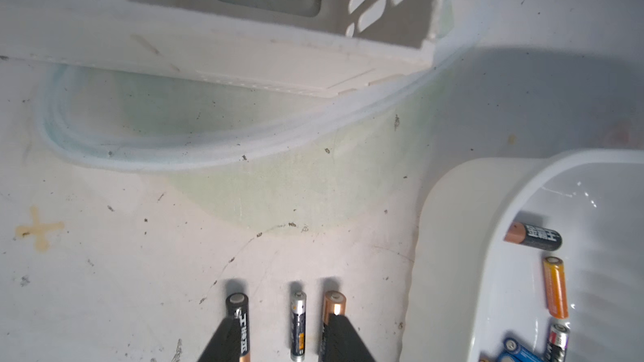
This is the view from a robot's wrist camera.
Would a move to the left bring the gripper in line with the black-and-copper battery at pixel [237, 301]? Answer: yes
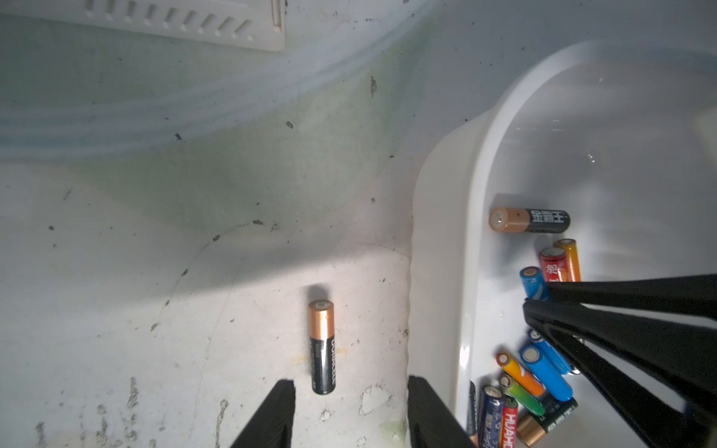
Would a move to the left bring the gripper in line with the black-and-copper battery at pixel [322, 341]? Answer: yes
